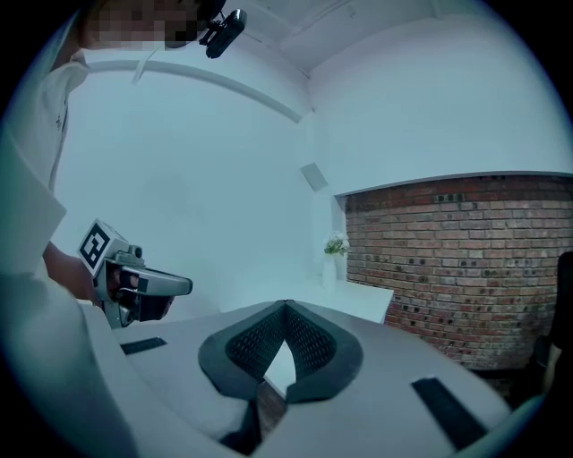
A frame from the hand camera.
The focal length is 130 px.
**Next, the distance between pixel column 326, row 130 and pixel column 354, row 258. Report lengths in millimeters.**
roughly 1132 millimeters

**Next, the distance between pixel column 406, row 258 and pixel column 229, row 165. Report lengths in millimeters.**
roughly 1237 millimeters

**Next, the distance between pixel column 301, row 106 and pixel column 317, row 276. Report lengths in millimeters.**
roughly 1488 millimeters

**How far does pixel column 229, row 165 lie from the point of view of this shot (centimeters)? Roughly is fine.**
roughly 66 centimeters

